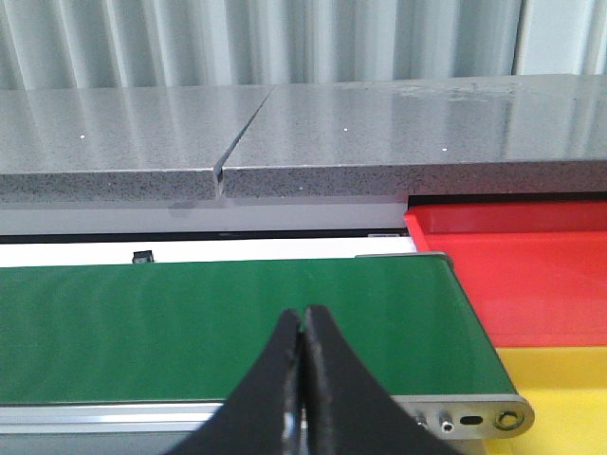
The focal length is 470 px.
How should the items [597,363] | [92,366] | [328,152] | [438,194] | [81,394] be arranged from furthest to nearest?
[328,152] > [438,194] > [597,363] > [92,366] > [81,394]

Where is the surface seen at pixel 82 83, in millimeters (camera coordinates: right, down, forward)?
(-484, -295, 1045)

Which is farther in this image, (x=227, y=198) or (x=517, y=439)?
(x=227, y=198)

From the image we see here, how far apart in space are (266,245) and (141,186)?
0.523 feet

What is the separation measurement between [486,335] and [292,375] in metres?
0.248

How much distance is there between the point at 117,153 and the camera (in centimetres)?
59.8

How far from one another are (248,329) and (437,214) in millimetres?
321

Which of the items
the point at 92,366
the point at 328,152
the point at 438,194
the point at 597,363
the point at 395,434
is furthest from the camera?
the point at 328,152

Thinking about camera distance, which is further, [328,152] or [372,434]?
[328,152]

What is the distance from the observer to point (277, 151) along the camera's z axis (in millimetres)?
583

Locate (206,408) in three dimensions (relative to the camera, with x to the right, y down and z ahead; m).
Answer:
(-0.051, 0.103, 0.253)

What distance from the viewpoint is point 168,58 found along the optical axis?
104.2 centimetres

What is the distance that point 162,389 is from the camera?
0.264 meters

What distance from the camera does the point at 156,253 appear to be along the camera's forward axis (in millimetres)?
553

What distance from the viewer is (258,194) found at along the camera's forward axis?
0.541 m

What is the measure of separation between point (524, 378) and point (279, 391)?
0.322 meters

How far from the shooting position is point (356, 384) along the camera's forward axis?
0.256 feet

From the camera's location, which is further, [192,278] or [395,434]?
[192,278]

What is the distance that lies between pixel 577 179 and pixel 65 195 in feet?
1.894

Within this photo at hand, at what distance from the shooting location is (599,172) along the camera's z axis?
1.677 feet

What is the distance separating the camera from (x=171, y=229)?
584 millimetres

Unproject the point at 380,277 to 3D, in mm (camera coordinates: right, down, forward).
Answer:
(62, 46, 359)

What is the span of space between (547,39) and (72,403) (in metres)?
1.064
